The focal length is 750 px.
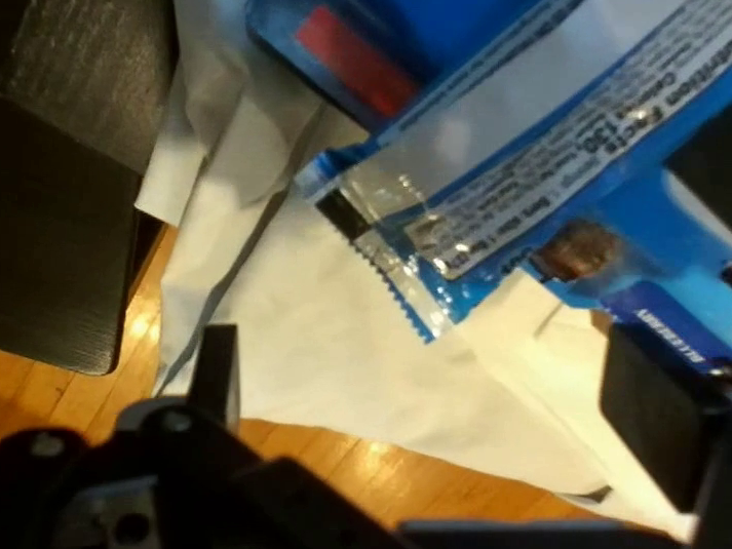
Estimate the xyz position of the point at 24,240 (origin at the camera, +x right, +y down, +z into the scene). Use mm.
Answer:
(-266, -26, 563)

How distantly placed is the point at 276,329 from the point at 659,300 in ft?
0.34

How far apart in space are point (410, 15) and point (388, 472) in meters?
1.21

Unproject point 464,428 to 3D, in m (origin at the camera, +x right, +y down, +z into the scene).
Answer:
(0.032, 0.052, 0.259)

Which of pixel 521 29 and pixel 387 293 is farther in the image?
pixel 387 293

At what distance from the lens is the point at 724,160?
0.556 feet

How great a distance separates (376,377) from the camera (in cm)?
24.4

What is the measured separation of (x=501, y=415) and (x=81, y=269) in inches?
16.37

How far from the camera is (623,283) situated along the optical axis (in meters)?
0.18

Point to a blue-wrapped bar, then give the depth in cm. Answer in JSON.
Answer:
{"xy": [579, 124], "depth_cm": 15.5}

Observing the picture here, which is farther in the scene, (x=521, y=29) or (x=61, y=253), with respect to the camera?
(x=61, y=253)

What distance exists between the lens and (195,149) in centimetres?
21.1

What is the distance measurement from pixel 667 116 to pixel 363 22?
0.06m

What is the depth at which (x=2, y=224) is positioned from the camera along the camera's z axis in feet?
1.83

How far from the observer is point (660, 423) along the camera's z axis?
14.5cm

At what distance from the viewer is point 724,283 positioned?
0.600 feet

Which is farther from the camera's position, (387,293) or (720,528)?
(387,293)

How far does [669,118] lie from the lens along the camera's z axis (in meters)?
0.16
